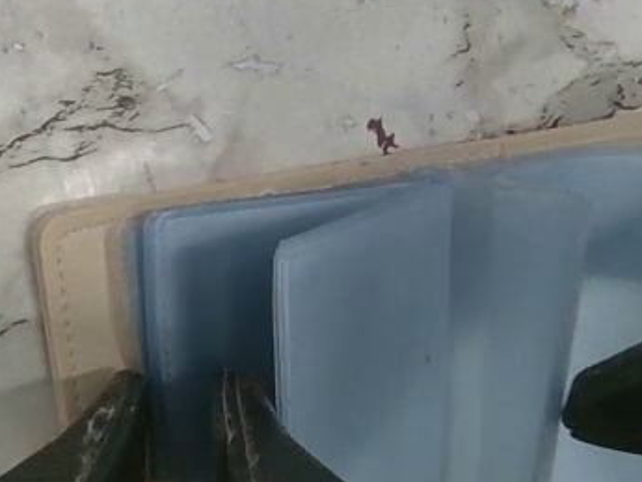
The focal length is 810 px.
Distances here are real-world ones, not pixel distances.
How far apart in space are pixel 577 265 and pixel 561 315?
0.012m

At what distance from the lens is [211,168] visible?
0.491 feet

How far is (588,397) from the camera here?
5.63 inches

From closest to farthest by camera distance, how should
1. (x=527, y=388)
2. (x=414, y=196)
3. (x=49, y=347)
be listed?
(x=49, y=347)
(x=414, y=196)
(x=527, y=388)

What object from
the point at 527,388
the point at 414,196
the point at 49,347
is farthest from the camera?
the point at 527,388

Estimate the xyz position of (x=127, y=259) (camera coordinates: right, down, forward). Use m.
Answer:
(-0.035, 0.003, 0.142)

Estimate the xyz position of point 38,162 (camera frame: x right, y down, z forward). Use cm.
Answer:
(-4.8, -1.3, 13.2)

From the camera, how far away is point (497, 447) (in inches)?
7.42

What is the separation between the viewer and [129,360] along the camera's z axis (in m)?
0.147

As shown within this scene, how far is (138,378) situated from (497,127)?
98mm

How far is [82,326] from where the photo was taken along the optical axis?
141mm

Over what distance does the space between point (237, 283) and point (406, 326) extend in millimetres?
42

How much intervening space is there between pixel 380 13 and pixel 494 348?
0.076m

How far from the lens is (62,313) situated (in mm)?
139

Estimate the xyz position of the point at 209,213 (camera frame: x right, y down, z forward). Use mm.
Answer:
(-20, -5, 144)

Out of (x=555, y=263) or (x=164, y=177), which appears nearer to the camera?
(x=164, y=177)

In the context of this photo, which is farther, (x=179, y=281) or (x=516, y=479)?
(x=516, y=479)

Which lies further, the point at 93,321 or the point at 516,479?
the point at 516,479

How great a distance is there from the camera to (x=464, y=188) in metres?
0.172

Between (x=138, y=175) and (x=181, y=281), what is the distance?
0.80 inches

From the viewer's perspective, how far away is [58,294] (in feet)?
0.449

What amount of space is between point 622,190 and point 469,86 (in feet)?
0.155

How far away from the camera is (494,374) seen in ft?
0.606
